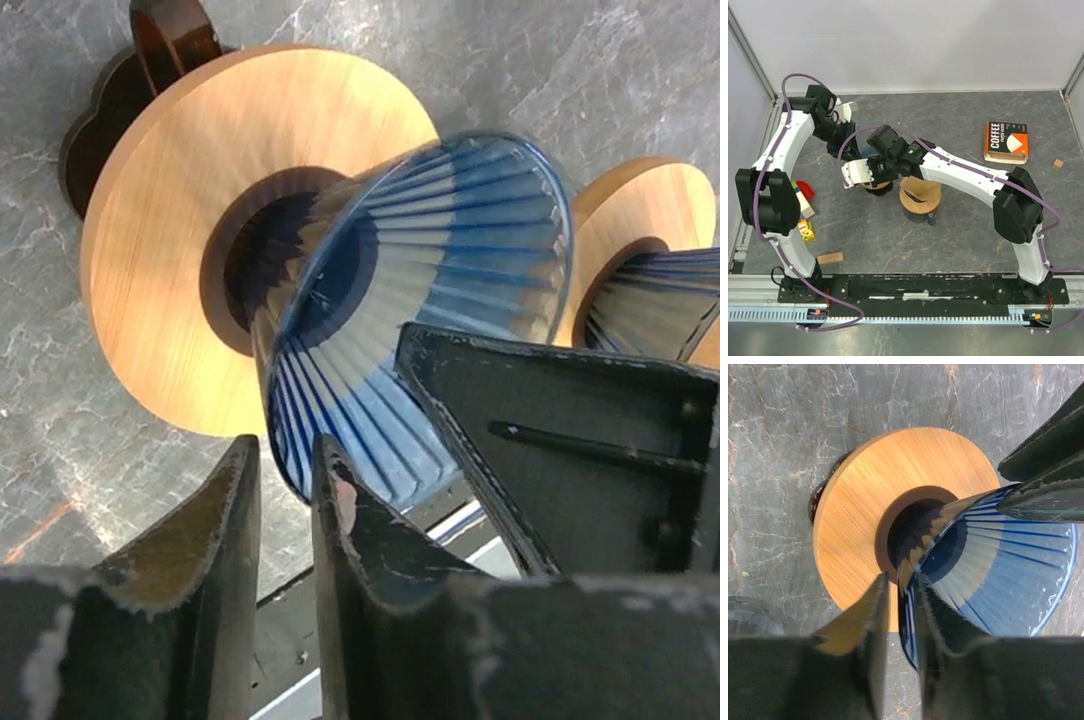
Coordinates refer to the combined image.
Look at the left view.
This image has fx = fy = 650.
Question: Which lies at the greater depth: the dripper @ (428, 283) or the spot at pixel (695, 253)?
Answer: The spot at pixel (695, 253)

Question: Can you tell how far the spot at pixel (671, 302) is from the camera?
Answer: ~24.4 cm

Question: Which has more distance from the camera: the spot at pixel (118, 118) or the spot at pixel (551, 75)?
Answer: The spot at pixel (551, 75)

